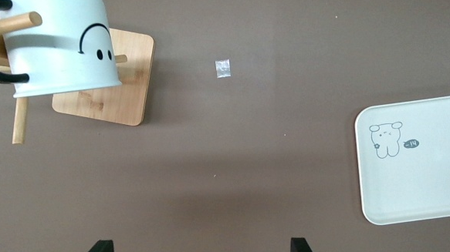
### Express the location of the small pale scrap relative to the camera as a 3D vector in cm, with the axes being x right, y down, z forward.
(0.0, -11.2, 53.0)

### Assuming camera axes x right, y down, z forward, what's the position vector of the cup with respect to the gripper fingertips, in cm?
(-12.2, -12.6, 8.0)

